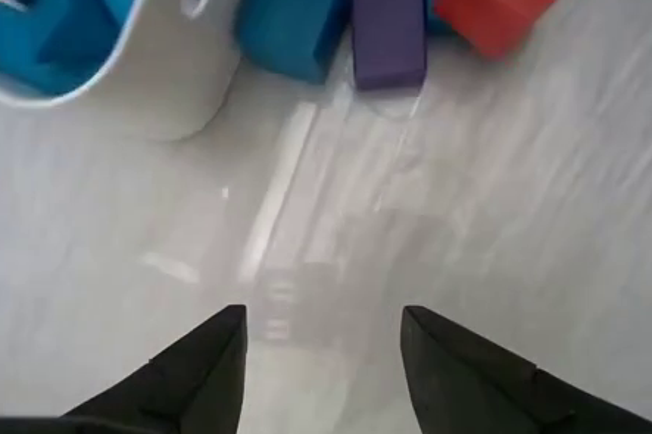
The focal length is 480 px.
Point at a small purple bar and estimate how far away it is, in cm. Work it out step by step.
Pixel: (389, 13)
Endpoints: (353, 34), (426, 34)
Apparent size = 426 − 353 = 73 px
Physical size ≈ 2.4 cm
Depth = focal length × physical size / apparent size = 480 × 2.4 / 73 = 15.8 cm
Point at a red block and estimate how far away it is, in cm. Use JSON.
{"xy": [490, 9], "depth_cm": 13.3}
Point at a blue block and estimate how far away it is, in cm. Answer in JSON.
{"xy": [295, 15], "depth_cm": 15.4}
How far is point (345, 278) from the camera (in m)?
0.18
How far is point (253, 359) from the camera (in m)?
0.19
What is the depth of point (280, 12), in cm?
15.5
